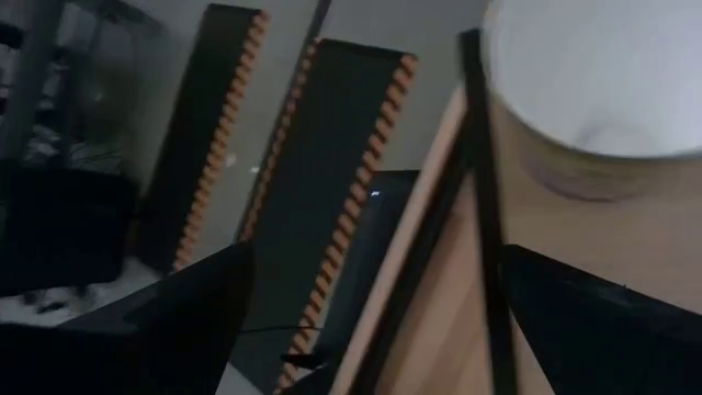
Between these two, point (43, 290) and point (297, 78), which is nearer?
point (297, 78)

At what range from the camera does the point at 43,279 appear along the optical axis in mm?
1700

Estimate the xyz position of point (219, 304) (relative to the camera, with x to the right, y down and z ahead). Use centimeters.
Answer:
(-3.1, 2.4, 8.1)

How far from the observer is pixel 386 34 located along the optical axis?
4.507 ft

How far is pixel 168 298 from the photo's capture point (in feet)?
0.221

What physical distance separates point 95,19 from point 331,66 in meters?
1.781

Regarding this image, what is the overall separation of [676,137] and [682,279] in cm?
16.2

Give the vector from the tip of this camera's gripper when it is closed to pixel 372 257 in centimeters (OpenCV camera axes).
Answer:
(3.2, 10.6, 67.6)

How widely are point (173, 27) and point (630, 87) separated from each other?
2442 mm

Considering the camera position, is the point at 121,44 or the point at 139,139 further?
the point at 121,44

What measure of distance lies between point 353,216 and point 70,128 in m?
1.876

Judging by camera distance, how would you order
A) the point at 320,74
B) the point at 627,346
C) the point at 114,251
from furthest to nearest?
the point at 114,251, the point at 320,74, the point at 627,346

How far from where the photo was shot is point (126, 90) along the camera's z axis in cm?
221.9

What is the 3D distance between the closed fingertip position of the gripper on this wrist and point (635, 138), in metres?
0.131

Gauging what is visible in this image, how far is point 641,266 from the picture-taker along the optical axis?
0.859 ft

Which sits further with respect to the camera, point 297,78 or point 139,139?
point 139,139

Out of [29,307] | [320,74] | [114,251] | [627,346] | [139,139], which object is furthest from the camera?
[29,307]

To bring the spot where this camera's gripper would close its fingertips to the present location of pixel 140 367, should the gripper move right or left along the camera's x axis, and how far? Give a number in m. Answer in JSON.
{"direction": "left", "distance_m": 0.044}

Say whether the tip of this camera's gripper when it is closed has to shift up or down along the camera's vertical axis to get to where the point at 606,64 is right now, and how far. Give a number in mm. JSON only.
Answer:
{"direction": "up", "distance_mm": 82}

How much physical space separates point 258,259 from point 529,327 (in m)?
1.560

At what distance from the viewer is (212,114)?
1812 mm

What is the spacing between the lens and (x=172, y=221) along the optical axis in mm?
1876

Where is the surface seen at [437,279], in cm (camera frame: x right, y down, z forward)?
(8.0, 7.5, 33.9)

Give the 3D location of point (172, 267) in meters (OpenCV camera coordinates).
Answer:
(-0.943, 0.346, 1.843)

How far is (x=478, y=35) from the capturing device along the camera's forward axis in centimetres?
16.1

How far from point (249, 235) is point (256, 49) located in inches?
35.16

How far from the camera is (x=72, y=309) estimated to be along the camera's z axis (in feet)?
7.350
